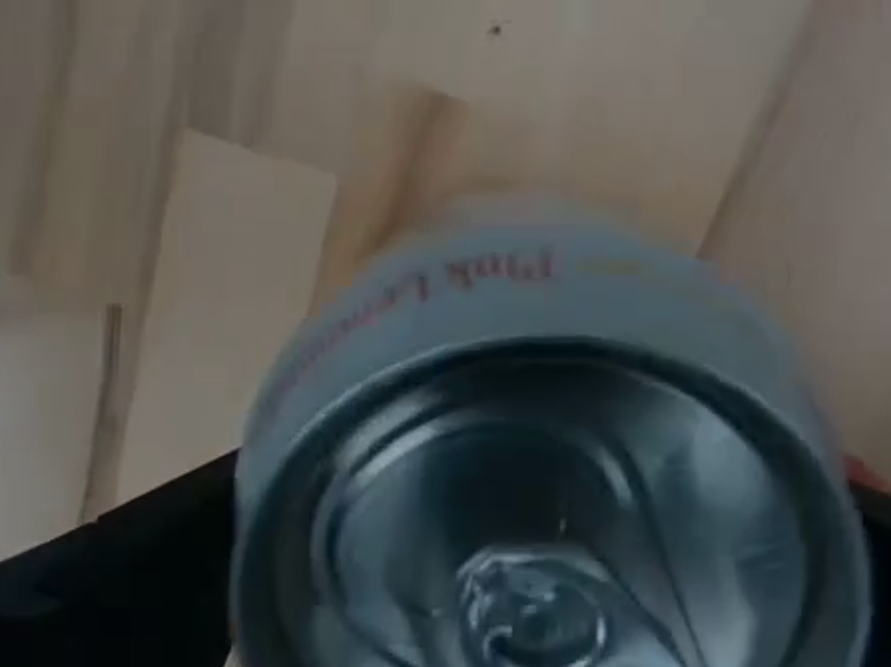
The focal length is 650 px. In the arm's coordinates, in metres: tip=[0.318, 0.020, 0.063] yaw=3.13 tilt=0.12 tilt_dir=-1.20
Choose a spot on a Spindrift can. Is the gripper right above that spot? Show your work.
Spindrift can: pixel (549, 540)
Going straight down, the gripper lands at: (512, 477)
Offset right in the image ~ 0.002 m
Offset up in the image ~ 0.013 m (as if seen from straight overhead; perspective puts the point's pixel below the landing spot)
Image right, in the arm's axes = (cos(yaw), sin(yaw)) = (cos(3.13), sin(3.13)) = (-1.000, 0.012)
Image up, in the arm's axes = (-sin(yaw), cos(yaw)) = (-0.012, -1.000)
Move = offset right * image right + offset up * image up = 0.002 * (-1.000, 0.012) + 0.013 * (-0.012, -1.000) = (-0.002, -0.013) m
Target = tip + move = (0.318, 0.020) + (-0.002, -0.013) = (0.316, 0.007) m
Distance to move = sqrt((-0.002)**2 + (-0.013)**2) = 0.013 m
Lined up (within 0.02 m)? 0.013 < 0.02, so yes
